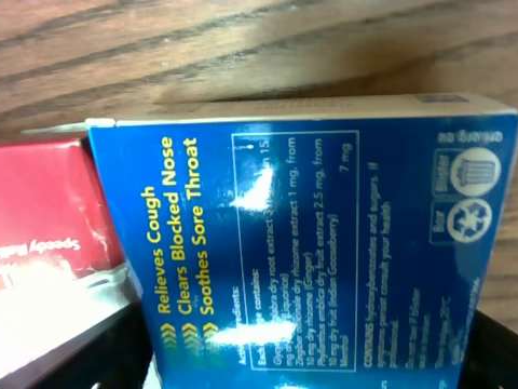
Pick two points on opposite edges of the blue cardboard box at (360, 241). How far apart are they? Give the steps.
Physical size ≈ 7.0 cm
Edges: (121, 241), (493, 241)
Size in pixels = 493 − 121 = 372 px
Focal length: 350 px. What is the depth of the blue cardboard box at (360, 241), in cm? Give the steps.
Depth = focal length × physical size / size in pixels = 350 × 7.0 / 372 = 6.6 cm
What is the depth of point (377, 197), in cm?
6.2
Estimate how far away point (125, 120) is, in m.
0.061
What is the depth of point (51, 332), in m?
0.086
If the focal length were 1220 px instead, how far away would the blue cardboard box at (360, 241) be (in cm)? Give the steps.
Depth = focal length × physical size / size in pixels = 1220 × 7.0 / 372 = 23.0 cm
